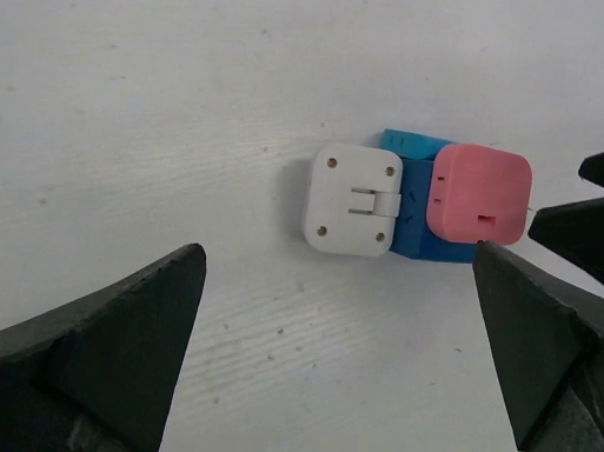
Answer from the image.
fingertip distance (the blue socket block at pixel [417, 243]) (cm) = 12.2
the white plug at pixel [351, 211] approach-axis distance ahead of gripper (cm) = 8.5
